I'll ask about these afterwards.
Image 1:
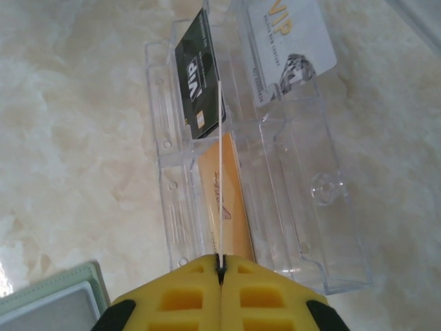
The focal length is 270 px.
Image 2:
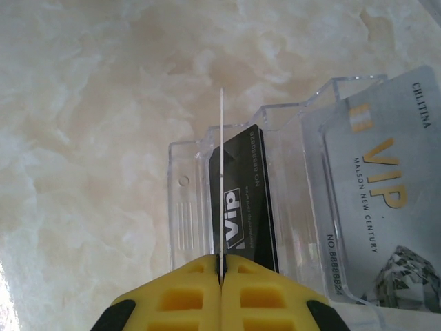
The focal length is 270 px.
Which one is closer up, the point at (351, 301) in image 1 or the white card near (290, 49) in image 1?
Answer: the white card near (290, 49) in image 1
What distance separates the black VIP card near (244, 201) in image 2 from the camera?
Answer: 133 mm
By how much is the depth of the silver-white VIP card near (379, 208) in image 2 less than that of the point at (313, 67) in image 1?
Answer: 46 mm
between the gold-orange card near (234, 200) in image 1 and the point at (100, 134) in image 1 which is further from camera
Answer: the point at (100, 134) in image 1
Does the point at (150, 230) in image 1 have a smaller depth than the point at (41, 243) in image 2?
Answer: no
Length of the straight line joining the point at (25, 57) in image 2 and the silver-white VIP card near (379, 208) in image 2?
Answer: 260 mm
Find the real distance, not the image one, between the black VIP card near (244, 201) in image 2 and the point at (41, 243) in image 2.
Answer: 140 mm
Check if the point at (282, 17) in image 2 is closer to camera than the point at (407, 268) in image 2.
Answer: no
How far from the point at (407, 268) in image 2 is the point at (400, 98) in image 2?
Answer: 62 mm
